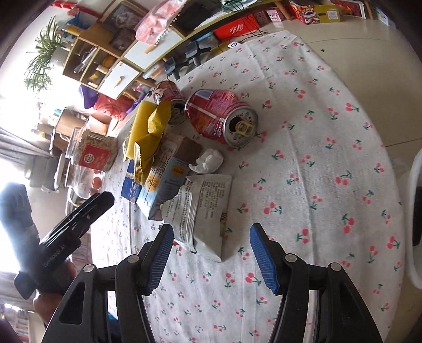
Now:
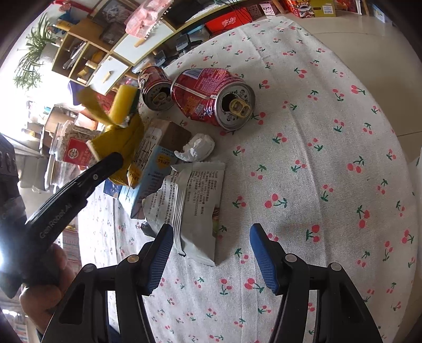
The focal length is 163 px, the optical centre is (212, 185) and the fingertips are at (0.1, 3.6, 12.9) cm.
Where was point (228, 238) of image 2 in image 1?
[233, 238]
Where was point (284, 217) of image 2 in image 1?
[279, 221]
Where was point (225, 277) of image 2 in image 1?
[229, 271]
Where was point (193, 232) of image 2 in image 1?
[204, 233]
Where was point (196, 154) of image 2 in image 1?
[208, 167]
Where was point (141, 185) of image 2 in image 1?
[158, 190]
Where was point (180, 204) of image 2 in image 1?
[194, 209]
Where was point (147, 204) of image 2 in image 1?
[165, 208]
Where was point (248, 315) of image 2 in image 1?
[248, 306]
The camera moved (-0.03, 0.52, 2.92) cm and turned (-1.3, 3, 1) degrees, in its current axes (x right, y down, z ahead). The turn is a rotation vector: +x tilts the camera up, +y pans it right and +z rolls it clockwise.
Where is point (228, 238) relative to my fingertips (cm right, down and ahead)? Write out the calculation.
Same point in image 1: (233, 238)
Lens distortion: small
Without the rotation = (233, 238) rotated by (1.3, -3, -1) degrees = (225, 233)
Disparity in y = 233 - 238 = -5 px, too small to triangulate
Depth by eye ≈ 14.0 cm
Right of the camera ≈ 1.5 cm
Down from the camera ≈ 4.7 cm
Offset = (right, down, depth) - fingertips = (1.5, 4.7, 14.0) - (0.1, 3.6, 12.9) = (1.4, 1.1, 1.1) cm
Would closing now pinch that exact spot? maybe
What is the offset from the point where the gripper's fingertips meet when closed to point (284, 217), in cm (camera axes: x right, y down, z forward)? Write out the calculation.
Same point in image 1: (279, 221)
Lens distortion: small
Without the rotation = (279, 221) rotated by (1.3, -3, -1) degrees = (270, 215)
Disparity in x = 270 - 284 = -14 px
Pixels from centre = 270 - 212 = 58 px
Depth = (focal length × move right - pixels from centre × move ahead) / disparity = (163 × (-0.03) - 58 × 2.92) / (-14) = (-4.89 - 169.36) / (-14) = -174.25 / (-14) = 12.4 cm
Right of the camera ≈ 6.0 cm
Down from the camera ≈ 2.6 cm
Offset = (right, down, depth) - fingertips = (6.0, 2.6, 12.4) - (0.1, 3.6, 12.9) = (5.9, -1.0, -0.5) cm
Would closing now pinch that exact spot? no
